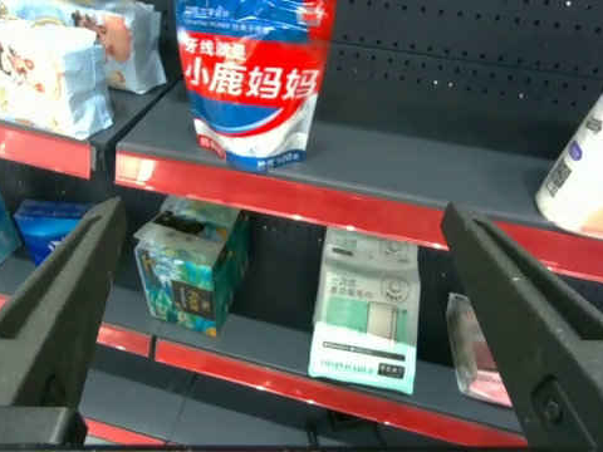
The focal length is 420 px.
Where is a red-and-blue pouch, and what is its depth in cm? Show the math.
Position in the image: (255, 75)
Endpoints: (186, 85), (320, 85)
Apparent size = 320 − 186 = 134 px
Real size ≈ 13.3 cm
Distance = focal length × real size ÷ apparent size = 420 × 13.3 ÷ 134 = 41.7 cm
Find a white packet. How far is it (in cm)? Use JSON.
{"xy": [368, 308], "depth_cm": 69.2}
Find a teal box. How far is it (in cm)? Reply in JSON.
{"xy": [189, 263], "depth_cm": 61.2}
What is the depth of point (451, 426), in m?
0.658
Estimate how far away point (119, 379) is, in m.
1.001
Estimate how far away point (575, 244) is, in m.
0.397
